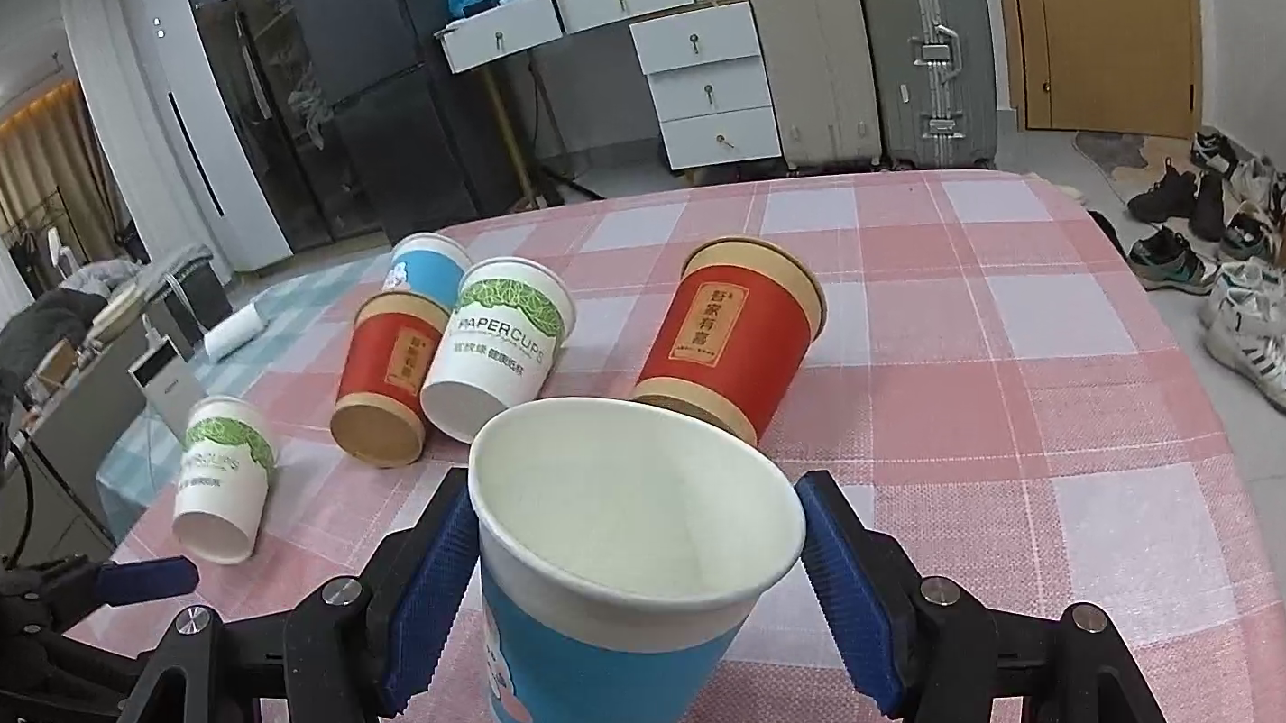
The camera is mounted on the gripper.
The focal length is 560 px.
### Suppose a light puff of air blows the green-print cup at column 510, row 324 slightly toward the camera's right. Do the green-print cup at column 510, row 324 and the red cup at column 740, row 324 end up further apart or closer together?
closer together

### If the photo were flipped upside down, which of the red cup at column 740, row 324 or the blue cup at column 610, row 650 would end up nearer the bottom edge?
the red cup

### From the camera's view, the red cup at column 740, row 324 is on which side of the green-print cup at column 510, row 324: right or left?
right

